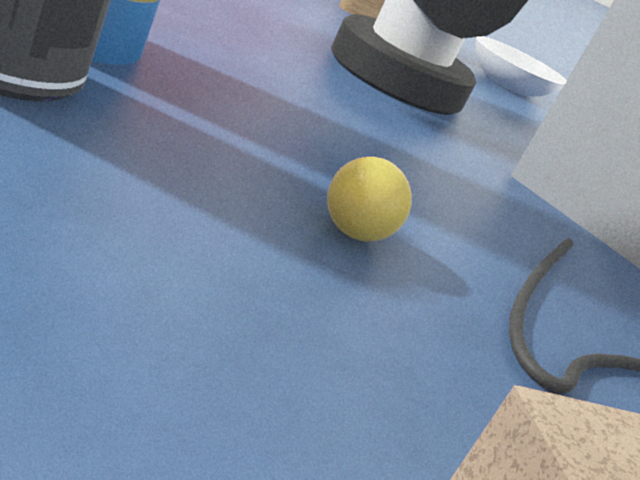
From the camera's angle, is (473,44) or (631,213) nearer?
(631,213)

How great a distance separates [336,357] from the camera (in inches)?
12.52

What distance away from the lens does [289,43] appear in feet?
2.31

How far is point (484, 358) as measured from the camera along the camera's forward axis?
36.8cm

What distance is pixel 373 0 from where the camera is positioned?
0.93 m

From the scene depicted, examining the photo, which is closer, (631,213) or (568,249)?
(568,249)

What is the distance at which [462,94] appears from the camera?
2.329ft

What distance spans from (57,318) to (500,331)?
0.22 metres

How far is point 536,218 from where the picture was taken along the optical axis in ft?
1.89

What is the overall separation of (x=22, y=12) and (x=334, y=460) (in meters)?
0.24

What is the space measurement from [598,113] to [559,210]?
0.08m

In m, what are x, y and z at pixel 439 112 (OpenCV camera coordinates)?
(0.104, -0.111, 0.707)

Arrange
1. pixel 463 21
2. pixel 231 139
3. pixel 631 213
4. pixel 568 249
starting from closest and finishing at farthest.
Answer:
pixel 231 139, pixel 568 249, pixel 631 213, pixel 463 21

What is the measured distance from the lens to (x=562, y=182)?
612 mm

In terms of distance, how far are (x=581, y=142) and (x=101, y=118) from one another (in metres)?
0.36

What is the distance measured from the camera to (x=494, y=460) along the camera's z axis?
0.25m

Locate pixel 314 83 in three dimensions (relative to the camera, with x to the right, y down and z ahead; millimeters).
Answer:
(-4, -121, 630)
